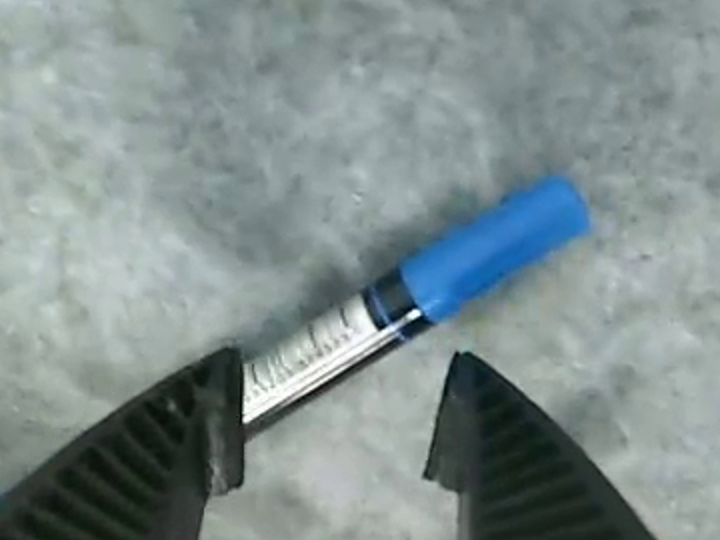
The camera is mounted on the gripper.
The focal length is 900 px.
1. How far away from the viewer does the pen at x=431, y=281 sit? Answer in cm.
roughly 12.5 cm
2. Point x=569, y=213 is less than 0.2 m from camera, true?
yes
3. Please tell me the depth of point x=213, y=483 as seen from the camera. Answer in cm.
roughly 12.1 cm
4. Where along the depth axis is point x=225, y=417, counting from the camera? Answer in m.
roughly 0.119 m
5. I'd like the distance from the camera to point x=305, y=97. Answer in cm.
roughly 12.6 cm
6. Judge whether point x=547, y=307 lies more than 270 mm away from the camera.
no
